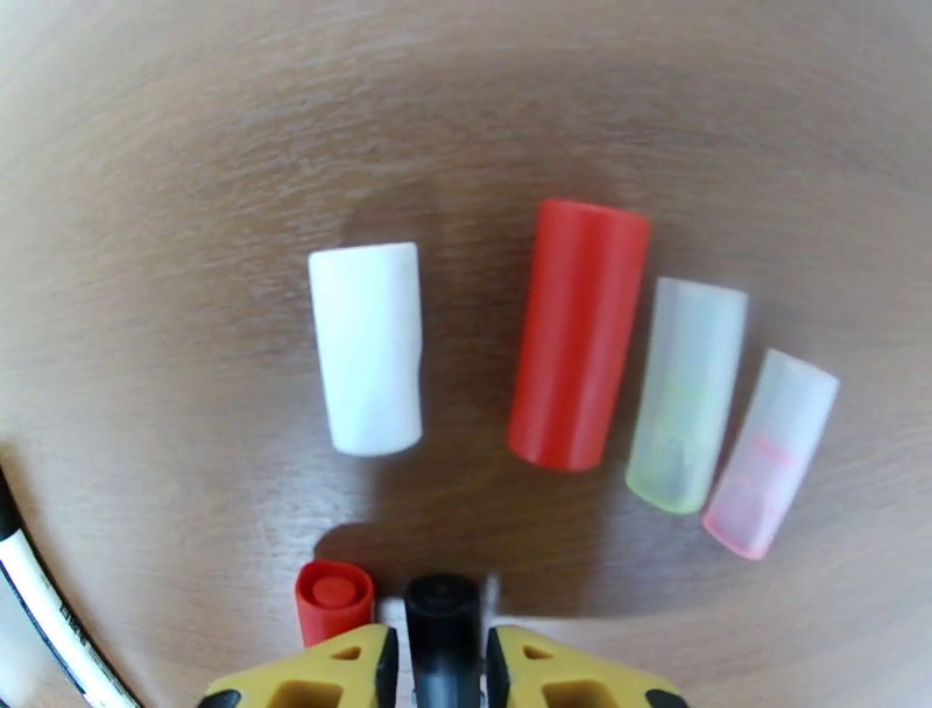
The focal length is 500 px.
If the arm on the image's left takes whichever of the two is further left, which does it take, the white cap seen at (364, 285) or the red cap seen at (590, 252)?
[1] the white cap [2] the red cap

[1] the white cap

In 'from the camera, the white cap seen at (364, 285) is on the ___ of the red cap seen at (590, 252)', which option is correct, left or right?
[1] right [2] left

[2] left

